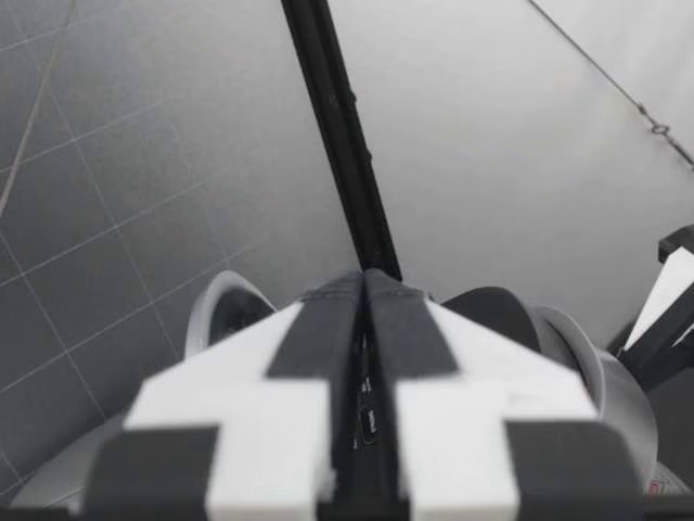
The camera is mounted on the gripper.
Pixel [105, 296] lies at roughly 36.7cm from the camera.
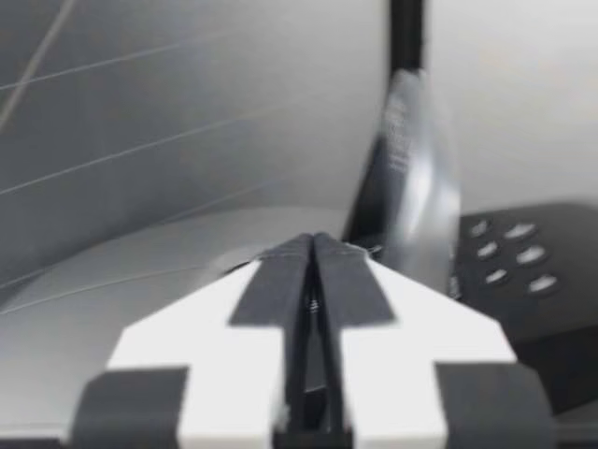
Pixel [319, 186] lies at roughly 40.9cm from the camera.
